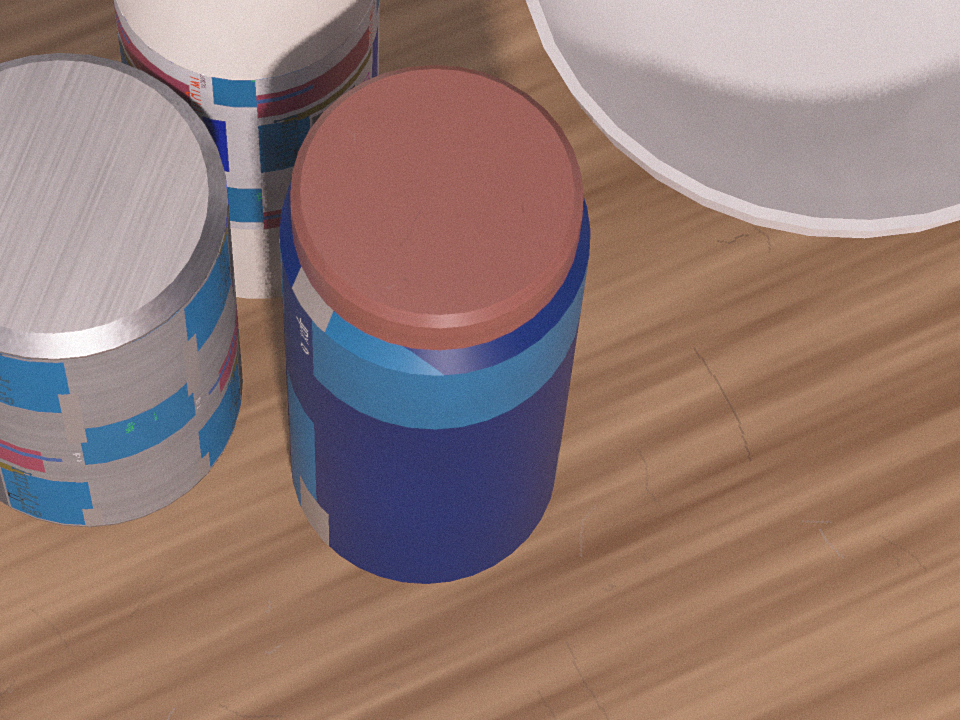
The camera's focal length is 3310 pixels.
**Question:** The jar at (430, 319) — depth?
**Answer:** 662 mm.

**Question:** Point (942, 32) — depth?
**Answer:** 862 mm.

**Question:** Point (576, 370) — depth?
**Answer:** 825 mm.

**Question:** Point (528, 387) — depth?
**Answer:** 703 mm.

